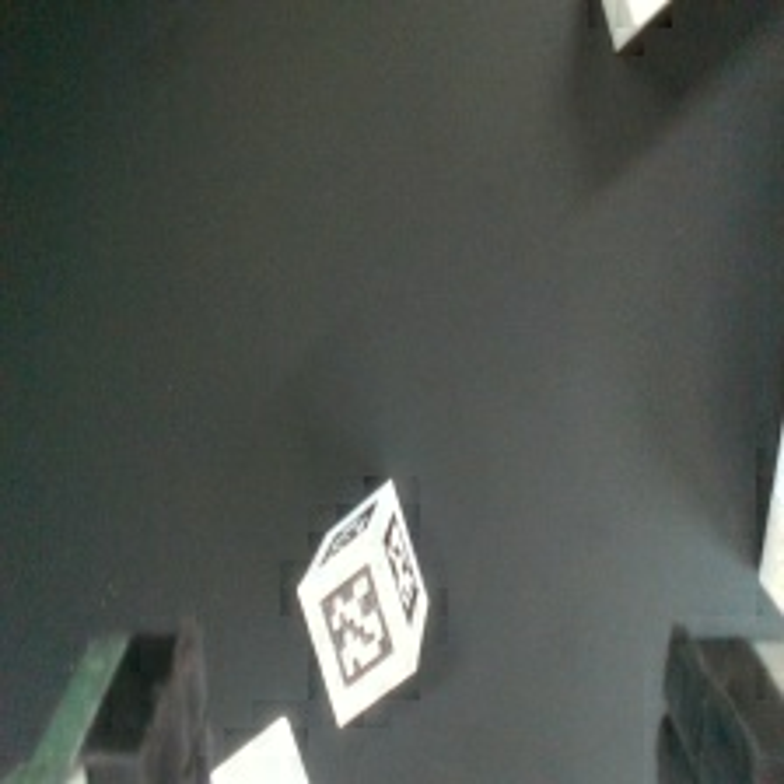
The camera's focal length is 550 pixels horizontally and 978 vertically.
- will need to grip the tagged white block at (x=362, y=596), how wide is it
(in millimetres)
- 41 millimetres.
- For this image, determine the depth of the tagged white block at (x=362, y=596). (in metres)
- 0.183 metres.
